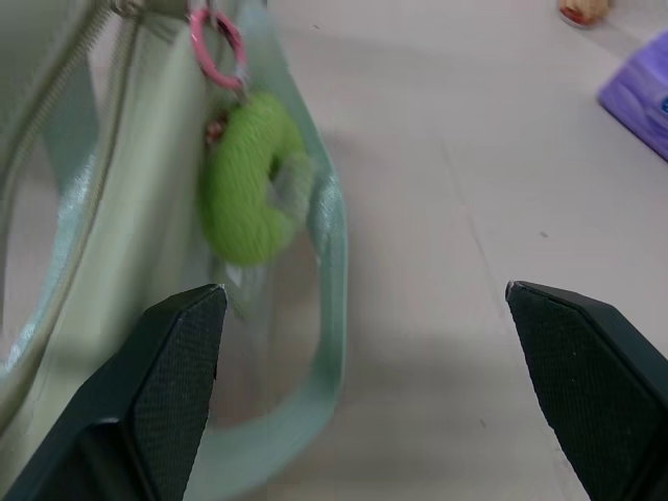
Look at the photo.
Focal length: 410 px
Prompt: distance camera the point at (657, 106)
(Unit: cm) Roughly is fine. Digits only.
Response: 36

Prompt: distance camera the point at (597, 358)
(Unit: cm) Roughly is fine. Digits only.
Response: 7

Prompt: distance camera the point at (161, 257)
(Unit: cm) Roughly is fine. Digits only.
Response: 9

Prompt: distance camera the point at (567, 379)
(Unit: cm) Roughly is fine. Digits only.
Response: 8

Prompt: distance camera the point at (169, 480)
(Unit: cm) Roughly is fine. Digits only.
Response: 7

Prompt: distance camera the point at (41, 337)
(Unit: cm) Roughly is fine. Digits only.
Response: 8

